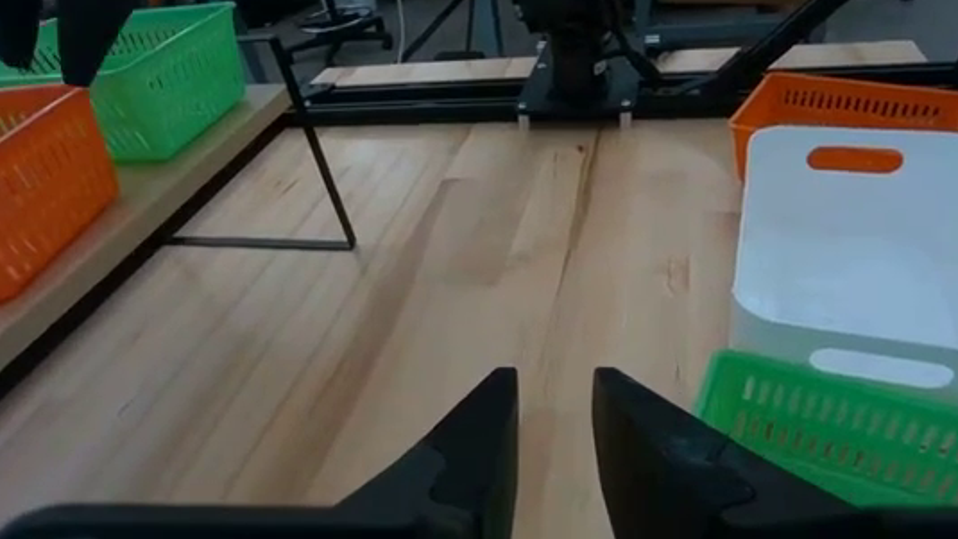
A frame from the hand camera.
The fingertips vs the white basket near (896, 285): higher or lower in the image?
lower
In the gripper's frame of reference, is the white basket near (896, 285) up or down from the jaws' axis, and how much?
down 6.9 cm
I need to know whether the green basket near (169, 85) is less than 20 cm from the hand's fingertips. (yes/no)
no
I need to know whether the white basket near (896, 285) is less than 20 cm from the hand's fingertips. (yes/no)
no
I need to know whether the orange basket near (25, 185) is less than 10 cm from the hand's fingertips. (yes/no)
no
